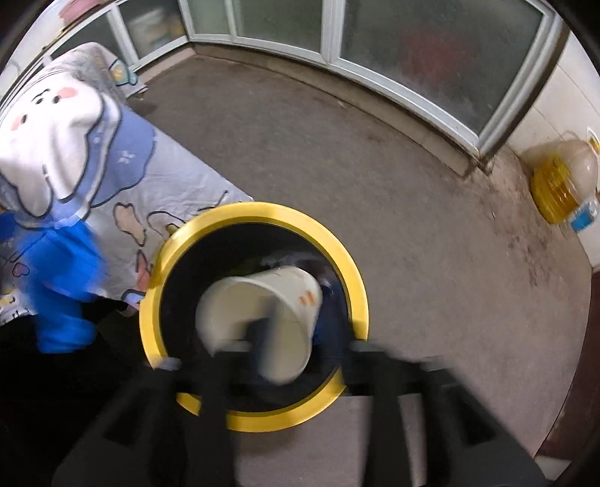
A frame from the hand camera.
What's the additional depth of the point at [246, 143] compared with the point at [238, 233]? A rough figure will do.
40 cm

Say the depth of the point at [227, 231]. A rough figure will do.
27 cm

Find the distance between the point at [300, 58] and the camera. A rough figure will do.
67 cm

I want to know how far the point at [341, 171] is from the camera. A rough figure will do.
63 cm

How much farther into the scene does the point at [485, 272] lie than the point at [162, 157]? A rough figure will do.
32 cm

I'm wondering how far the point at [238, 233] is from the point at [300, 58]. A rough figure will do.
80 cm

